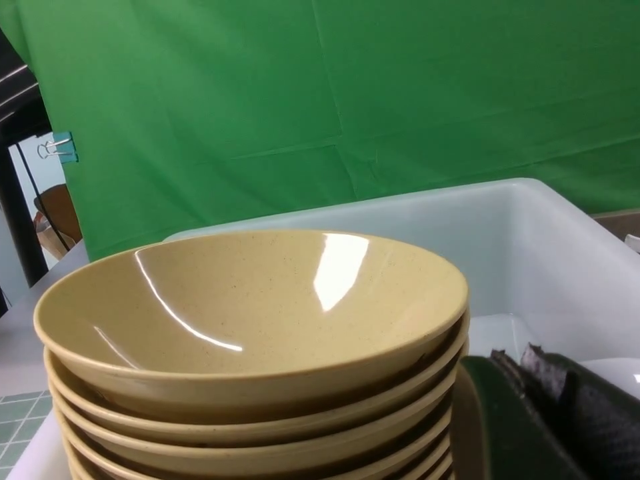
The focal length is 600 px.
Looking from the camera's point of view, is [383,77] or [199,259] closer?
[199,259]

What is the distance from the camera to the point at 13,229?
115.0 cm

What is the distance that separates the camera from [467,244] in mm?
644

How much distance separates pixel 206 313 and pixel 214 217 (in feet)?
1.002

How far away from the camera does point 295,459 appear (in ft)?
0.738

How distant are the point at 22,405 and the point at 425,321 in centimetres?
50.8

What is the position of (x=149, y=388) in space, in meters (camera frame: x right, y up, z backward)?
(-0.065, -0.057, -0.227)

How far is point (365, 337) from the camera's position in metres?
0.340

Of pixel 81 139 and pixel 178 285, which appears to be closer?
pixel 178 285

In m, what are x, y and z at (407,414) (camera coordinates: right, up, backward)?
(0.035, -0.070, -0.244)

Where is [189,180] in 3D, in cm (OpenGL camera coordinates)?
(-14.4, 6.6, -65.3)

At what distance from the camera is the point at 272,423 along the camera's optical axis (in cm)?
22.2

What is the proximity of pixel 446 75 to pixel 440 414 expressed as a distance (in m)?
0.433

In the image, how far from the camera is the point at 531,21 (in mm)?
604

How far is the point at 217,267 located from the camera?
395 millimetres

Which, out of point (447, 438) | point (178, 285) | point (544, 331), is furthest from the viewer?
point (544, 331)

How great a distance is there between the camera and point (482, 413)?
0.102 meters

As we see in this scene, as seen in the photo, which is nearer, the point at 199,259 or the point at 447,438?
the point at 447,438

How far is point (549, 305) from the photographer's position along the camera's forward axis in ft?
1.833

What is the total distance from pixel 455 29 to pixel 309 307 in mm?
361

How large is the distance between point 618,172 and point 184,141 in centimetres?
46.3

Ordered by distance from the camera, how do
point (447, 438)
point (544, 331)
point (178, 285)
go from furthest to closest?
point (544, 331), point (178, 285), point (447, 438)

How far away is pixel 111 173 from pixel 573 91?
19.32 inches
